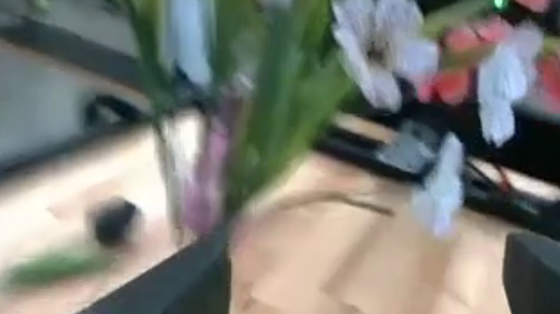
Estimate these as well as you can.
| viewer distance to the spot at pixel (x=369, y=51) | 0.175 meters |
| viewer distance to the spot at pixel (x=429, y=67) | 0.175 meters |
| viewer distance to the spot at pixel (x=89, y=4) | 4.538 meters |
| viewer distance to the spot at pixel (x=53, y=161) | 0.637 meters |
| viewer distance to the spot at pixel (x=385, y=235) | 0.627 meters |
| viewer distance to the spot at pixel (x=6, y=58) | 3.247 meters |
